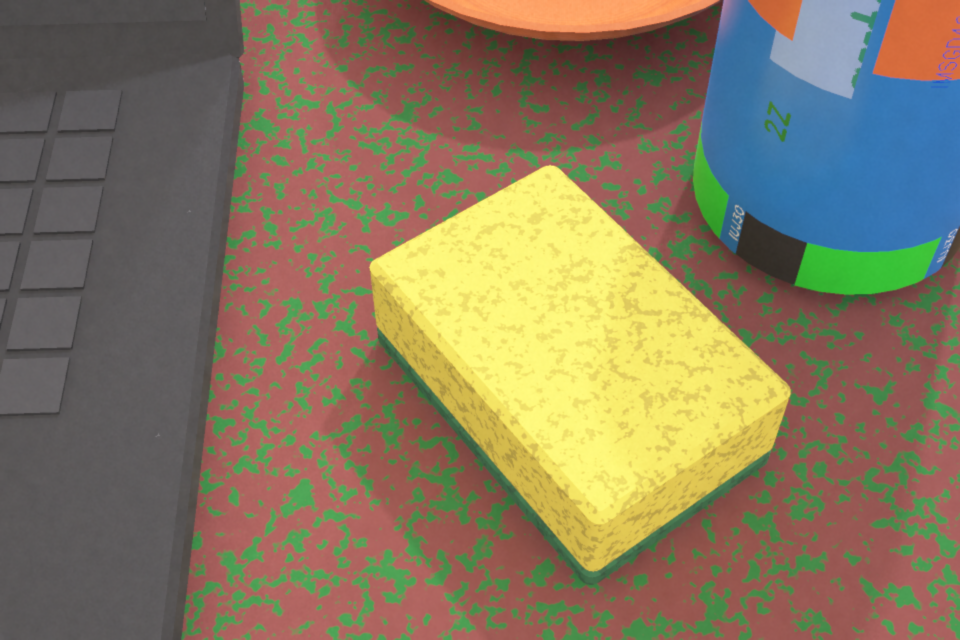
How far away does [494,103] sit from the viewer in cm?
38.6

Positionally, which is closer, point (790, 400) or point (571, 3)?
point (790, 400)

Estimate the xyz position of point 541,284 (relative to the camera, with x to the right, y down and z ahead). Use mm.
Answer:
(15, -8, 303)

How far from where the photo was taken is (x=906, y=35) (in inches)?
10.45

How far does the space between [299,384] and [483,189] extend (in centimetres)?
8.1

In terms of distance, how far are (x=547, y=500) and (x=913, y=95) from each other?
0.389 ft

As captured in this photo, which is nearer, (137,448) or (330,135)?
(137,448)

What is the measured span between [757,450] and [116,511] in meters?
0.147

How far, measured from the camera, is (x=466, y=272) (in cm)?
30.5

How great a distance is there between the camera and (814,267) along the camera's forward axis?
1.075 ft

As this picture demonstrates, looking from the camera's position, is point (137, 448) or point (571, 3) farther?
point (571, 3)

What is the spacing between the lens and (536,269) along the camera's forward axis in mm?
305

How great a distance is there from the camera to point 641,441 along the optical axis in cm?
27.6

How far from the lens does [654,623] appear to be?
0.937 feet

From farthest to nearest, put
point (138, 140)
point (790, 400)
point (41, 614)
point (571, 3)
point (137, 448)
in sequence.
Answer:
point (571, 3) > point (138, 140) > point (790, 400) > point (137, 448) > point (41, 614)

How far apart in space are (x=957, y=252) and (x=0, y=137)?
0.268 meters

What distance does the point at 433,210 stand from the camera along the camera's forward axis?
36.0 cm

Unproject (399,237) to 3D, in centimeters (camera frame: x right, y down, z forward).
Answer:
(-2.2, -2.3, 35.4)

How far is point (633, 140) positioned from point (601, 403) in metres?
0.119

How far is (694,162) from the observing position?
14.19 inches

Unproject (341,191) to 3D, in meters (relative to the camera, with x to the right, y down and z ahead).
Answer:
(-0.039, -0.037, 0.364)

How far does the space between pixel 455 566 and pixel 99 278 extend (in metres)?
0.120

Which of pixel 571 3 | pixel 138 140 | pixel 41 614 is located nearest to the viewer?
pixel 41 614
